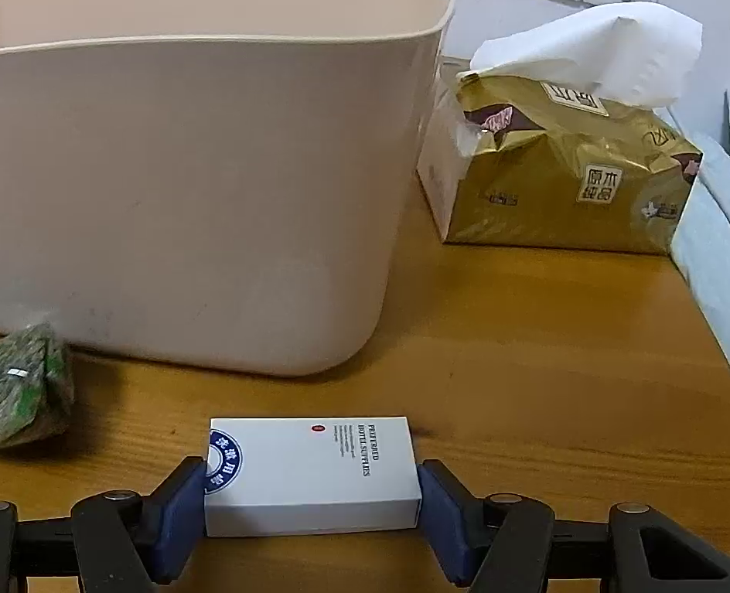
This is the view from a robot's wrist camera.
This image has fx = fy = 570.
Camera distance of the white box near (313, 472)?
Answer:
That's 13.8 cm.
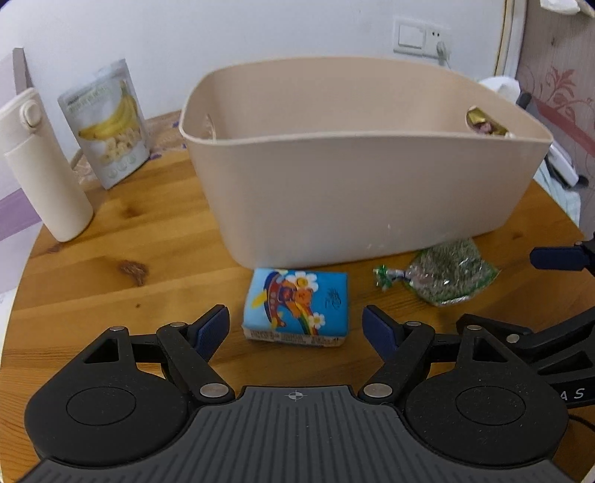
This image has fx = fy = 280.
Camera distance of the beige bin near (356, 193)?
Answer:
That's 14.5 cm.
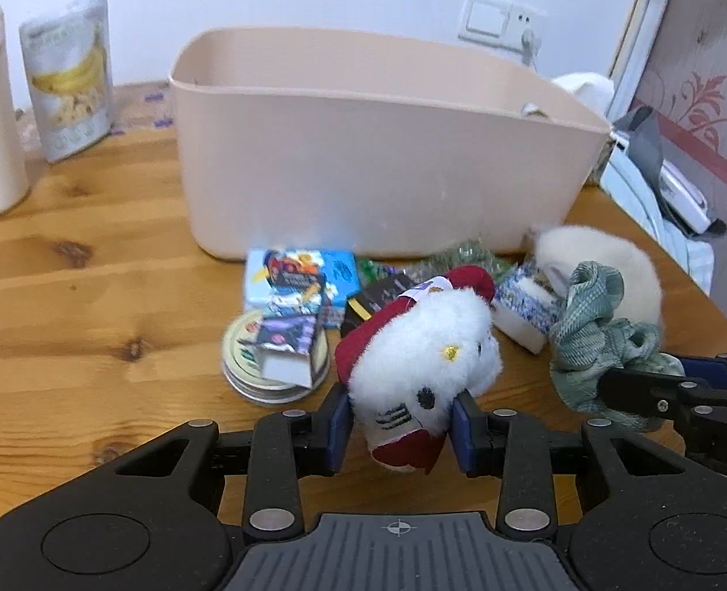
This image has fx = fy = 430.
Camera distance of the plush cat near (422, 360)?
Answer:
That's 13.1 cm.
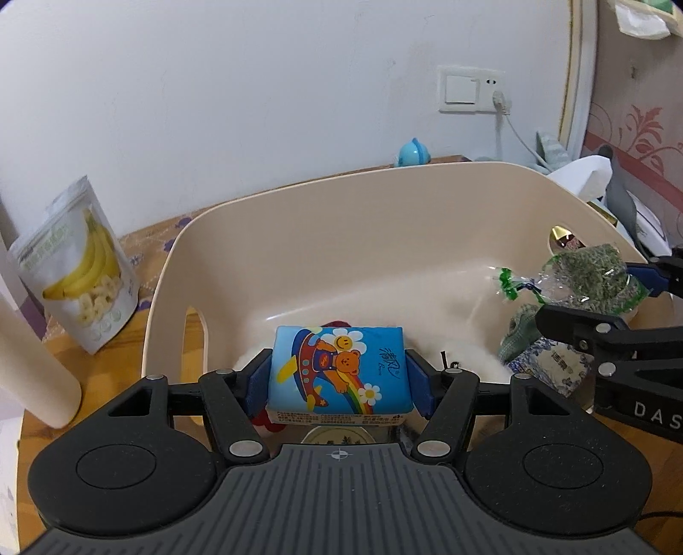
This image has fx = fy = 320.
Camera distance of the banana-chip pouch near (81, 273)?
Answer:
That's 24.0 cm.
